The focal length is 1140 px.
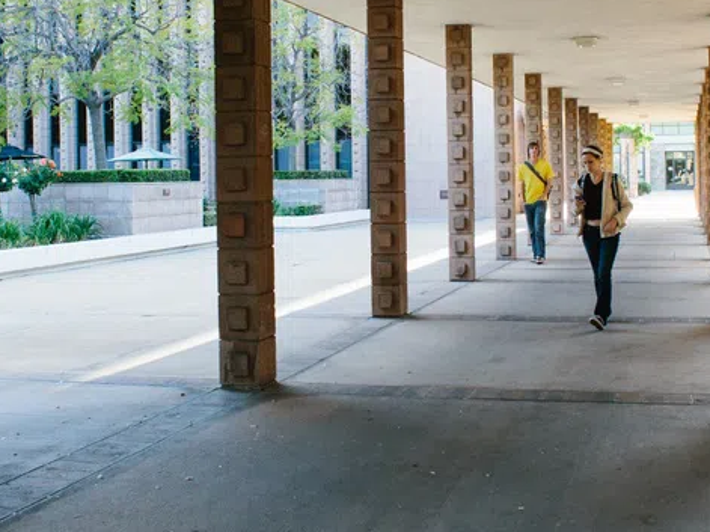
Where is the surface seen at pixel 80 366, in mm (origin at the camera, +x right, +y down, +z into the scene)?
(-2503, 920, 10431)

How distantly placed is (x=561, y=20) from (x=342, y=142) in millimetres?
30640

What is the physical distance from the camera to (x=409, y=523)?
5598mm

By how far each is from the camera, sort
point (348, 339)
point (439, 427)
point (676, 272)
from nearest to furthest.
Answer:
1. point (439, 427)
2. point (348, 339)
3. point (676, 272)

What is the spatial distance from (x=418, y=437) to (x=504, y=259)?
14.7 metres

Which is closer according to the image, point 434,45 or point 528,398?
point 528,398

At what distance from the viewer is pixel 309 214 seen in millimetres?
38613

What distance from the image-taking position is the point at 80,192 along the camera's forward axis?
89.1ft

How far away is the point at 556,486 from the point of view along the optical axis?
6.19 metres

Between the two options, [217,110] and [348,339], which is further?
[348,339]

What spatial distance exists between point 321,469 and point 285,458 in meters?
0.34

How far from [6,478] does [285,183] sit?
3465 cm

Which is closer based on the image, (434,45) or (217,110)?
(217,110)

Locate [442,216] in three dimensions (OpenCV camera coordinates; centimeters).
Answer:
(345, -196, 4477)

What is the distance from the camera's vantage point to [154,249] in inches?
1036

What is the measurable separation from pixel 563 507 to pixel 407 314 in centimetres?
787

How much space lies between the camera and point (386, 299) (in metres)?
13.5

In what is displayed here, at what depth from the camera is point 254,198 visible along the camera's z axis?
357 inches

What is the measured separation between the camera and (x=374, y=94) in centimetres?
1357

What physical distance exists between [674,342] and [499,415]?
3787 mm

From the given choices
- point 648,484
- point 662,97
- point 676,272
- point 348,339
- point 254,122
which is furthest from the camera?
point 662,97

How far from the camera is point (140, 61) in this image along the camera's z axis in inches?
1206

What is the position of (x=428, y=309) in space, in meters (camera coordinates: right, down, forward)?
(0.92, 0.54, 14.16)
